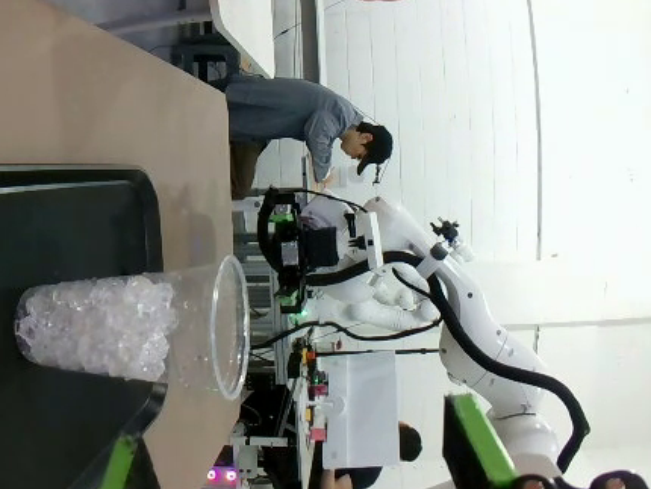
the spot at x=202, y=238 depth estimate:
76 cm.
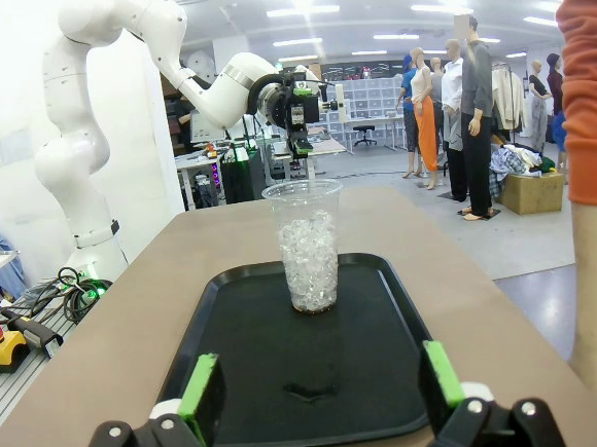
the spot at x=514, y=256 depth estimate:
231 cm.
